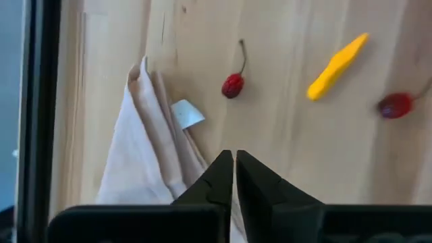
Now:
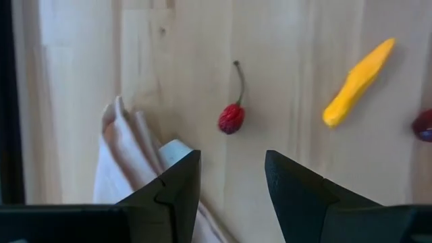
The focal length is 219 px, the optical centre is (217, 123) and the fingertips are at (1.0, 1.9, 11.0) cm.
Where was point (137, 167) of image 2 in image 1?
[153, 116]
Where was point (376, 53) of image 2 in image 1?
[353, 44]
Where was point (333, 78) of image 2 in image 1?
[318, 61]
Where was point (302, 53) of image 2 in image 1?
[295, 39]
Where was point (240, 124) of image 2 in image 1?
[239, 91]
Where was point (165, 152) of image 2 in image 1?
[175, 108]
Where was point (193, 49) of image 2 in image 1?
[207, 27]
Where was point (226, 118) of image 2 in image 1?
[228, 85]
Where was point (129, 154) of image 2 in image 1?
[148, 105]
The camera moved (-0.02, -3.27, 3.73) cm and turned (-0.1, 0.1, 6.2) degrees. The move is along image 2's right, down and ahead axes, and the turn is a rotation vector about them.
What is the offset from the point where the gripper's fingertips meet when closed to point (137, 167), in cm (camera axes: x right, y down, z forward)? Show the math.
Same point in image 1: (153, 116)
Lens distortion: small
With the camera's turn undone = (153, 116) rotated by (0.1, -0.1, -6.2) degrees = (152, 123)
Shift in y = 123 - 167 = -44 px
Pixels from centre = 123 - 123 = 0 px
Depth = (focal length * move down - pixels from centre * move ahead) / shift = (219 * (-3.27) - 0 * 3.73) / (-44) = (-716.13 - 0) / (-44) = -716.13 / (-44) = 16.3 cm
Right of the camera = (x - centre x) * depth / focal length = (137 - 217) * 16.3 / 219 = -6.0 cm
Down from the camera = (y - centre y) * depth / focal length = (167 - 123) * 16.3 / 219 = 3.3 cm
Offset = (right, down, depth) - fingertips = (-6.0, 3.3, 16.3) - (1.0, 1.9, 11.0) = (-7.0, 1.4, 5.3) cm
Between the fingers? no
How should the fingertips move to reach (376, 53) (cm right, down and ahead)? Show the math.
Same point in image 1: (353, 44)
Lens distortion: small
With the camera's turn undone = (353, 44) rotated by (0.1, -0.1, -6.2) degrees = (343, 29)
Shift in x = 343 - 376 = -33 px
Pixels from centre = 343 - 217 = 126 px
Depth = (focal length * move right - pixels from centre * move ahead) / shift = (219 * (-0.02) - 126 * 3.73) / (-33) = (-4.38 - 469.98) / (-33) = -474.36 / (-33) = 14.4 cm
Right of the camera ~ 10.6 cm
Down from the camera ~ -4.7 cm
Offset = (right, down, depth) - fingertips = (10.6, -4.7, 14.4) - (1.0, 1.9, 11.0) = (9.6, -6.6, 3.4) cm
Between the fingers? no
